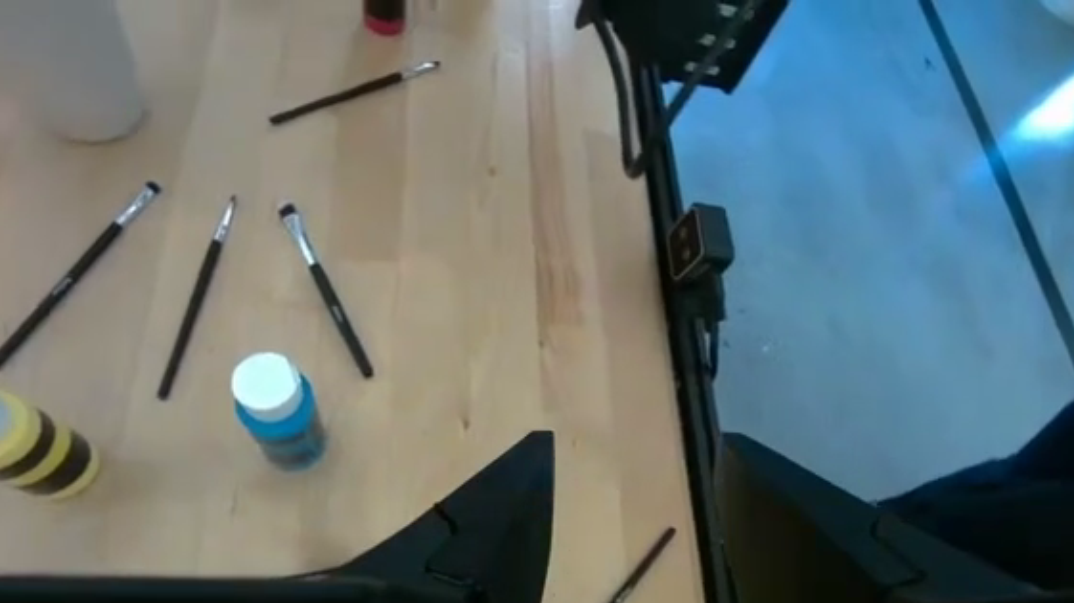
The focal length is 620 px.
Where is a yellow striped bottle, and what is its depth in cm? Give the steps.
Location: (23, 450)
Endpoints: (4, 481), (34, 410)
Size in pixels = √((34 - 4)² + (481 - 410)²) = 77 px
Physical size ≈ 3.5 cm
Depth = focal length × physical size / size in pixels = 620 × 3.5 / 77 = 28.2 cm
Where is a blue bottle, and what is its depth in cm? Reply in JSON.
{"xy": [270, 385], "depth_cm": 26.7}
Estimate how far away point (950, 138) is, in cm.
204.3
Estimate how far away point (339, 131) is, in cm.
44.8
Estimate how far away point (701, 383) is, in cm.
43.7
